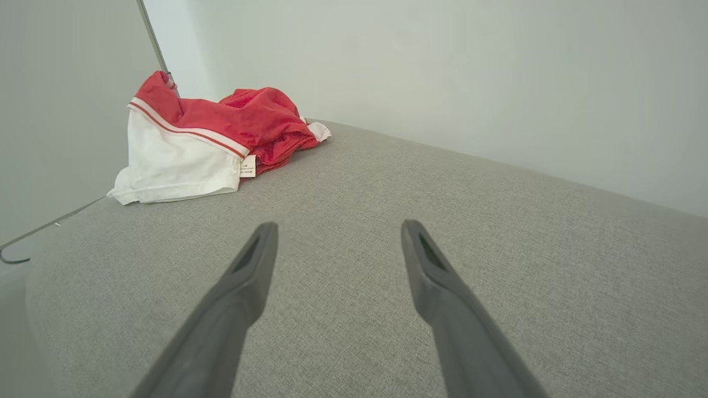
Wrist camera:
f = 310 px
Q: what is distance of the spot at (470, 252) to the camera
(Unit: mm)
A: The depth is 261 mm.
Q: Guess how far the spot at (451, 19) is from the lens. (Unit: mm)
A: Roughly 528 mm.
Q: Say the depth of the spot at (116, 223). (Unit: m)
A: It's about 0.371 m away.
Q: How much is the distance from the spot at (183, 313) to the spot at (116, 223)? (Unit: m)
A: My estimate is 0.206 m.
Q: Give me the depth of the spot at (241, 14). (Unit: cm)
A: Looks like 84.1 cm.
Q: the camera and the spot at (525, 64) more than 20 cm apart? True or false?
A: true
